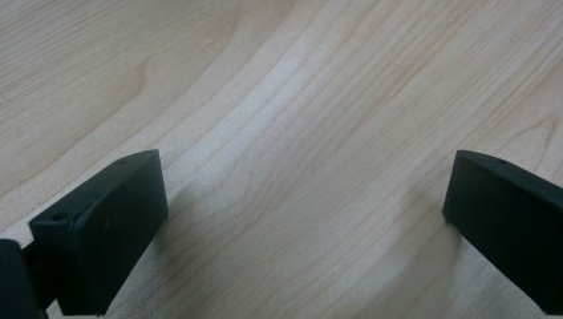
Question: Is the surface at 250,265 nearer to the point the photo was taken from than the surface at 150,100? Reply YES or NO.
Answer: YES.

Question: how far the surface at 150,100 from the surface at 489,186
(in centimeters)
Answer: 13.6 centimeters.

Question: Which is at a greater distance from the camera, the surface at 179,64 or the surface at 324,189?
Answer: The surface at 179,64.

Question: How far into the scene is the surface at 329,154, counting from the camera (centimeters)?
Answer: 12.3 centimeters.

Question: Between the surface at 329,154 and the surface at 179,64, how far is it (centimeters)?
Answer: 8.8 centimeters.

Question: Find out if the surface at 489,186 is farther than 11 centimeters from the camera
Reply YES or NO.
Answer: NO.

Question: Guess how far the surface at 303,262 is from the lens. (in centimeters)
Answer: 10.5 centimeters.

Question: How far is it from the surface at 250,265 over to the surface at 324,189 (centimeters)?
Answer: 4.1 centimeters.

